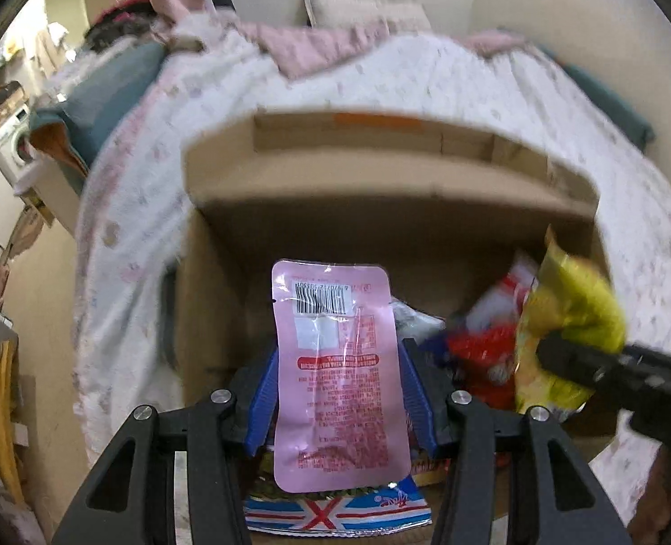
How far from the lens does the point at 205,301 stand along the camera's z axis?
133mm

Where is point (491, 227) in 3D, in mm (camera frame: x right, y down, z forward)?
(107, -31, 167)

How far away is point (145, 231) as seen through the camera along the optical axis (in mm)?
252

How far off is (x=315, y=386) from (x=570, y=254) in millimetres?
224

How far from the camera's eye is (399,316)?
14.3cm

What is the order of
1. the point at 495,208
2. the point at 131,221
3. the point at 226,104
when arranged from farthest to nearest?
the point at 226,104, the point at 131,221, the point at 495,208

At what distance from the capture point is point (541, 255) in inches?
8.20

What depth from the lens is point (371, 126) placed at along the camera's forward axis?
0.269 metres

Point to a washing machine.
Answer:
(10, 138)

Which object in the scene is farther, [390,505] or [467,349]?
[467,349]

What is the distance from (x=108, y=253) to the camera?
221 mm

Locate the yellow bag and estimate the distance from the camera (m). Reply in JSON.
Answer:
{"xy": [567, 326], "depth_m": 0.095}

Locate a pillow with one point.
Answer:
(361, 13)

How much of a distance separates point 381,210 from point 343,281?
4.4cm

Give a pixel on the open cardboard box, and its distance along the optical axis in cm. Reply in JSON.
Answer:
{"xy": [383, 183], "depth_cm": 13.3}

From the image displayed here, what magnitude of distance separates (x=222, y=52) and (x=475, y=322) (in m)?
0.629

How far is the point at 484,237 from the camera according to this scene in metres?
0.183

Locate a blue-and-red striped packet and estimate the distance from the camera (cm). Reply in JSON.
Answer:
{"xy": [338, 511], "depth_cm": 10.6}

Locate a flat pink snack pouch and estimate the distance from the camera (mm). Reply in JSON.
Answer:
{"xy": [338, 371], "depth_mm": 117}

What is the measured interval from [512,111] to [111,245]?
0.756m

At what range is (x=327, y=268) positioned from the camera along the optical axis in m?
0.139

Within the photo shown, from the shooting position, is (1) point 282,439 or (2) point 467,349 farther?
(2) point 467,349

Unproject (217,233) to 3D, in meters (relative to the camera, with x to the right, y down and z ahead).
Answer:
(-0.069, -0.023, 0.151)
